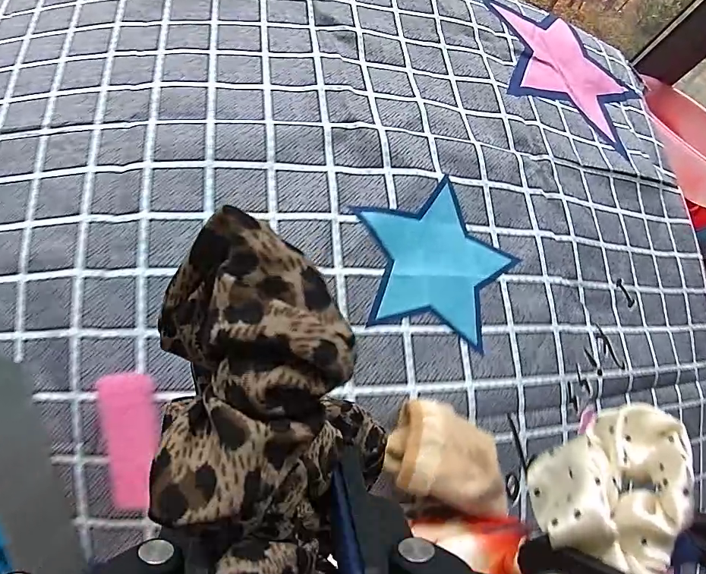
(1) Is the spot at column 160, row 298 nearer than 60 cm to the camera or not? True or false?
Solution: true
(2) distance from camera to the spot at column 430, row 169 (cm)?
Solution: The distance from the camera to the spot at column 430, row 169 is 34.4 cm.
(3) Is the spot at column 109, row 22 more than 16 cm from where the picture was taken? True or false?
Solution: true
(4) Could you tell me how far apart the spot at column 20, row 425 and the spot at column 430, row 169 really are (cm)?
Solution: The estimated distance from the spot at column 430, row 169 to the spot at column 20, row 425 is 31.9 cm.
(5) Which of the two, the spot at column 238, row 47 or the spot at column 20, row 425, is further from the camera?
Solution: Of the spot at column 238, row 47 and the spot at column 20, row 425, the one farther from the camera is the spot at column 238, row 47.
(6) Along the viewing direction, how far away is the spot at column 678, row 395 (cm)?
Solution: Seen from the camera, the spot at column 678, row 395 lies at a depth of 36.6 cm.
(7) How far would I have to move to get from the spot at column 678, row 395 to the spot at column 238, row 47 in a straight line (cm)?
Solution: The spot at column 678, row 395 and the spot at column 238, row 47 are 50.2 cm apart.
